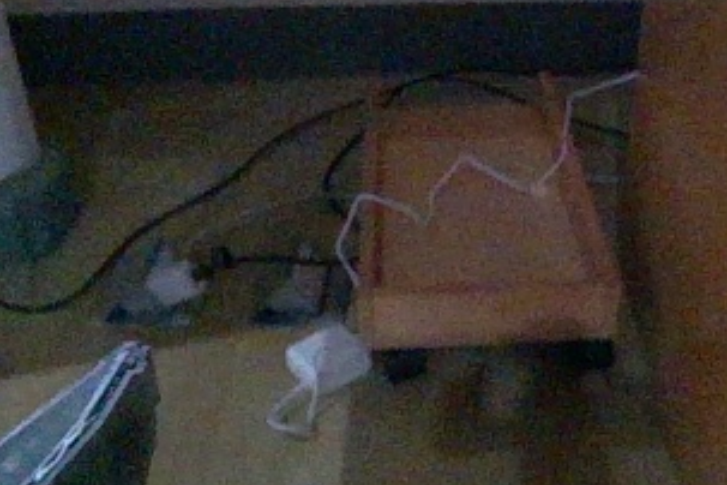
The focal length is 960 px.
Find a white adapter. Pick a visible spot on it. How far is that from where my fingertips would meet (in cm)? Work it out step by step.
Where the fingertips would meet: at (534, 382), depth: about 10.0 cm
White adapter: at (322, 361), depth: about 88.1 cm
Forward = object depth - fingertip depth = 88.1 - 10.0 = 78.1 cm
Right of the fingertips: about -13.4 cm
Down from the fingertips: about 15.6 cm
Straight-line distance = sqrt(forward^2 + right^2 + down^2) = sqrt(78.1^2 + (-13.4)^2 + 15.6^2) = 80.8 cm
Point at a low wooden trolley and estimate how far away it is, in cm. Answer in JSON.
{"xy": [483, 226], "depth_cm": 101.3}
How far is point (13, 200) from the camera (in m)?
1.018
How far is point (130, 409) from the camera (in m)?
0.094
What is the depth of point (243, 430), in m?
0.840
